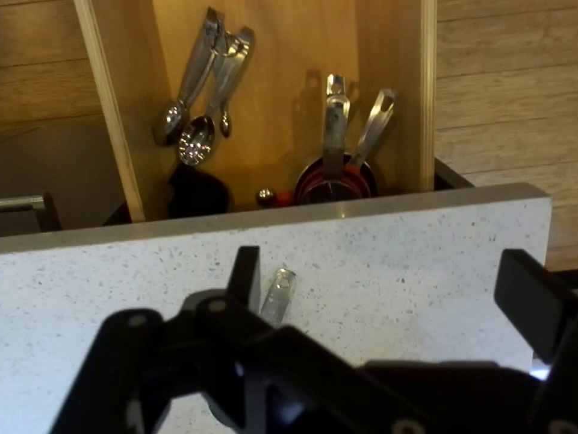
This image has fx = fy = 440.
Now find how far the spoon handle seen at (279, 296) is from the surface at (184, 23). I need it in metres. 0.265 m.
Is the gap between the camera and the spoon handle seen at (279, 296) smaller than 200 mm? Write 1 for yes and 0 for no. 0
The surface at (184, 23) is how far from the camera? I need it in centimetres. 41.1 cm.
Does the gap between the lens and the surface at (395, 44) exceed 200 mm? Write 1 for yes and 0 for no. 1
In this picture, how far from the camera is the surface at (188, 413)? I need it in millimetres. 389 mm.
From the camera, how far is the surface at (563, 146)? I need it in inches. 50.0 in.
